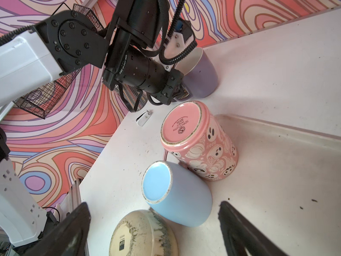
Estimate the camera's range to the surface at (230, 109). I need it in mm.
333 millimeters or so.

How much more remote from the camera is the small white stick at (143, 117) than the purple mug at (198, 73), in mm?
Roughly 165 millimeters farther from the camera.

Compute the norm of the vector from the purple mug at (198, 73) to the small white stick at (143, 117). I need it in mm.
It comes to 247 millimeters.

